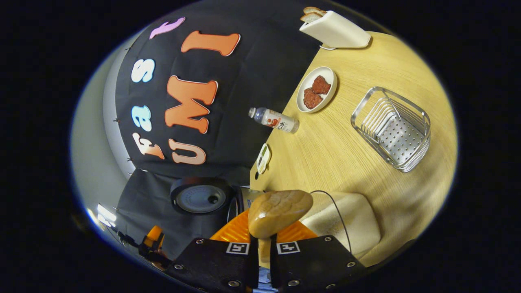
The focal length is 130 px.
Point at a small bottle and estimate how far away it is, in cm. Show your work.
Position in the image: (274, 120)
Edge pixels: (248, 111), (298, 127)
Span in the image = sqrt((298 - 248)^2 + (127 - 111)^2) = 52 px
Real span ≈ 18.8 cm
Distance from the camera = focal length * real span / span in the image = 130 * 18.8 / 52 = 47.0 cm
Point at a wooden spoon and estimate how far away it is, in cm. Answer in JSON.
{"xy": [280, 212], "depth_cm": 7.6}
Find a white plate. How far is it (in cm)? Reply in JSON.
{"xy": [310, 80], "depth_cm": 41.3}
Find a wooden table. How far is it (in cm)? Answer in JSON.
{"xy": [338, 151], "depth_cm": 26.3}
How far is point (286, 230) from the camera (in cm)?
8.8
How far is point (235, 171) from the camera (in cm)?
106.3
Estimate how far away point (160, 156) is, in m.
0.837
